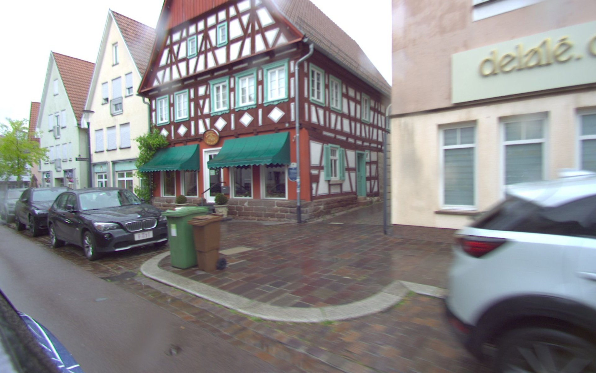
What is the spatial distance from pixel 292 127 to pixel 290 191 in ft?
11.2

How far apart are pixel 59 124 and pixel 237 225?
2374 centimetres

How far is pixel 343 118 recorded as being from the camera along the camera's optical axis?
1312 cm

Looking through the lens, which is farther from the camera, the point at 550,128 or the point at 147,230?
the point at 147,230

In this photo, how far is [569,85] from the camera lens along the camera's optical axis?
210 inches

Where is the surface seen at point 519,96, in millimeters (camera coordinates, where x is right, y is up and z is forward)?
(4255, 1622, 5827)

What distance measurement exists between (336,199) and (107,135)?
52.7ft

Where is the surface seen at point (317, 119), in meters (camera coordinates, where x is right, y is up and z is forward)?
(0.88, 2.34, 11.27)

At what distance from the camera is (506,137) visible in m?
6.07

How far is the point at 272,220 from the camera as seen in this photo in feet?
36.4

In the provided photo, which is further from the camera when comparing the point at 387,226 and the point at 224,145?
the point at 224,145

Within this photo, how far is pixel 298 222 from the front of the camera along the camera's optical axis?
10.4m

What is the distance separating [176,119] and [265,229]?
6.98 metres

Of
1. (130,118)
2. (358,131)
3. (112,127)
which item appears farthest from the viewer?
(112,127)

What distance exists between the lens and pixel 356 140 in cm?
1421

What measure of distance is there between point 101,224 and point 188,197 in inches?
294

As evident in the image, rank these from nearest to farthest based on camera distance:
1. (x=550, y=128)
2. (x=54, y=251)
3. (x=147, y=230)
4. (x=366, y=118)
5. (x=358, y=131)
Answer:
(x=550, y=128) < (x=147, y=230) < (x=54, y=251) < (x=358, y=131) < (x=366, y=118)

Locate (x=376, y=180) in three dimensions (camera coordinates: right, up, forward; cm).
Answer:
(438, 24, 1638)

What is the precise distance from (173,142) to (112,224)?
8642 mm

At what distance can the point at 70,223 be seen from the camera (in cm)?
724

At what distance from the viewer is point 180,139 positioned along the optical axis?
1412 cm

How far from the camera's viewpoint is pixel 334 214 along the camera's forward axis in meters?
11.6
